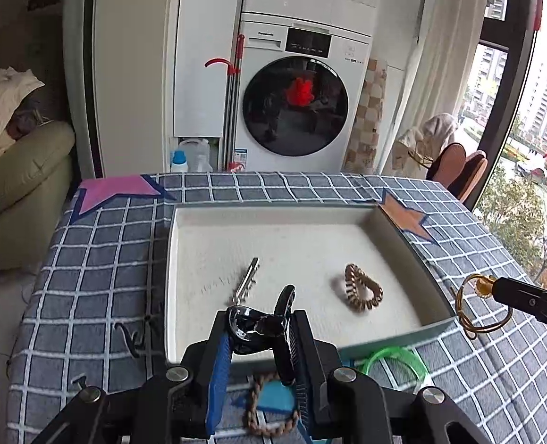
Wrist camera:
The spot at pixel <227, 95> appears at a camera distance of 102 centimeters.
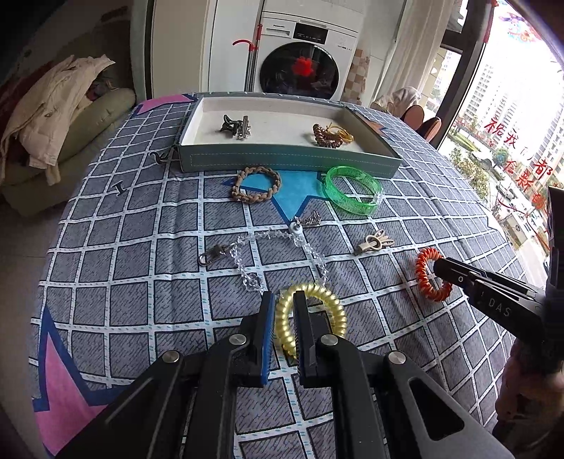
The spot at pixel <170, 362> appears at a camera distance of 6 centimeters.
